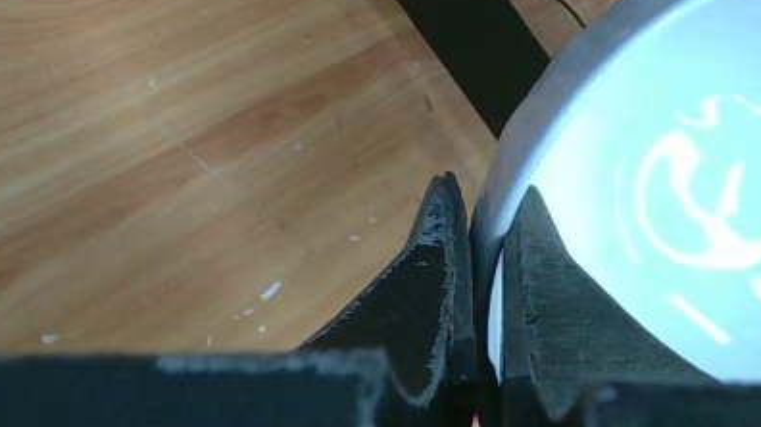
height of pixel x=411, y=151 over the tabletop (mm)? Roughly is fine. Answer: 0 millimeters.
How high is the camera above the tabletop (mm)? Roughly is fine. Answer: 284 millimeters.
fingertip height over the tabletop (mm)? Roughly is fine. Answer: 166 millimeters.
